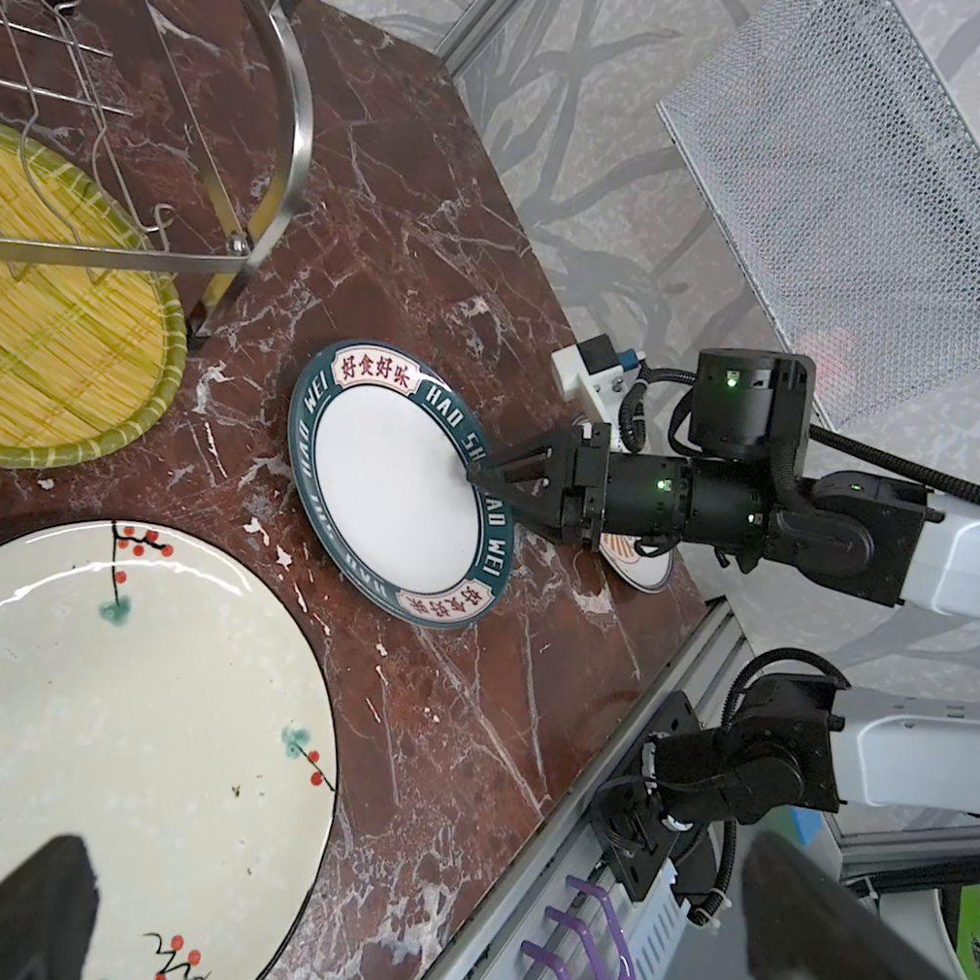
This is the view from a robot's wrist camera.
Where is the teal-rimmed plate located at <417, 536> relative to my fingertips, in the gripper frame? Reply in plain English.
Move the gripper 0.5 cm to the right, 13.8 cm down and 33.6 cm forward.
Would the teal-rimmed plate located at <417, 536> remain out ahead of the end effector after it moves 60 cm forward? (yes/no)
no
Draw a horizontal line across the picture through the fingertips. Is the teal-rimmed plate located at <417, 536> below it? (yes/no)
No.
